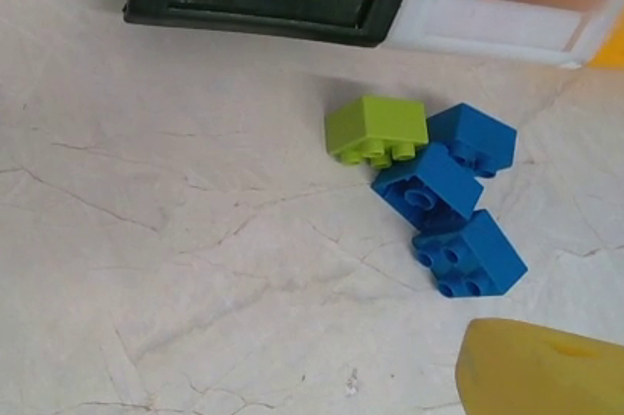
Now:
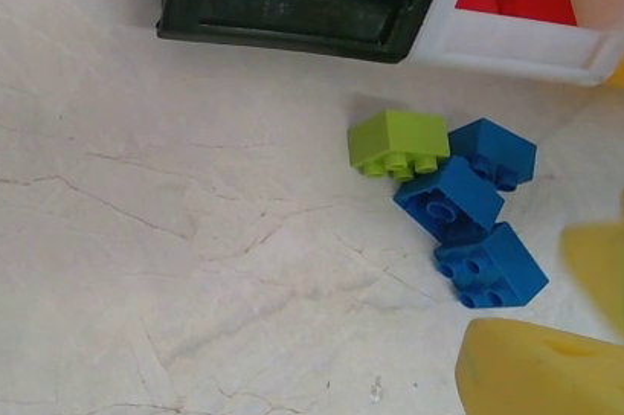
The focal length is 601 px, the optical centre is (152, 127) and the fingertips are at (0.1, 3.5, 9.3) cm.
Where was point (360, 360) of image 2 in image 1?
[336, 352]
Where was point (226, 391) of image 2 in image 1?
[198, 387]
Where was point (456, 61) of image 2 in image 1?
[436, 45]
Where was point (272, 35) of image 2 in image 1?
[244, 19]
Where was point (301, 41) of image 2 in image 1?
[274, 25]
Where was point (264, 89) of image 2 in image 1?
[239, 75]
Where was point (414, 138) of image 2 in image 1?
[391, 124]
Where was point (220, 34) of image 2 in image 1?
[189, 18]
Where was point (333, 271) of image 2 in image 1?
[309, 262]
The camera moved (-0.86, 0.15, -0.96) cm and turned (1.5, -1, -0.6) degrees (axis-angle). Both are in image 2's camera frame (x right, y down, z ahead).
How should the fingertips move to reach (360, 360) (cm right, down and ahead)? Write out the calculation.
In image 1: (336, 352)
Lens distortion: small, but the parallax is too slight for a reliable depth
Depth ≈ 25.7 cm
Right of the camera ≈ 9.0 cm
Down from the camera ≈ 10.1 cm
Offset = (right, down, depth) − fingertips = (9.0, 10.1, 25.7) − (0.1, 3.5, 9.3) = (8.9, 6.6, 16.4) cm
Would the fingertips close on that exact spot? no
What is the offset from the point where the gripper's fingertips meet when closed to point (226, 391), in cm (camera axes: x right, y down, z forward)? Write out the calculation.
In image 1: (198, 387)
Lens distortion: small
Corrected for the turn = (198, 387) rotated by (-1.5, 1, 0.6) degrees = (206, 407)
Disparity in x = 206 − 226 = -20 px
Pixels from centre = 206 − 152 = 54 px
Depth = (focal length × move right − pixels from centre × move ahead) ÷ disparity = (601 × (-0.86) − 54 × (-0.96)) ÷ (-20) = (-516.86 − (-51.84)) ÷ (-20) = -465.02 ÷ (-20) = 23.3 cm
Right of the camera = (x − centre x) × depth ÷ focal length = (226 − 152) × 23.3 ÷ 601 = 2.9 cm
Down from the camera = (y − centre y) × depth ÷ focal length = (391 − 127) × 23.3 ÷ 601 = 10.2 cm
Offset = (right, down, depth) − fingertips = (2.9, 10.2, 23.3) − (0.1, 3.5, 9.3) = (2.8, 6.7, 14.0) cm
Would the fingertips close on that exact spot? no
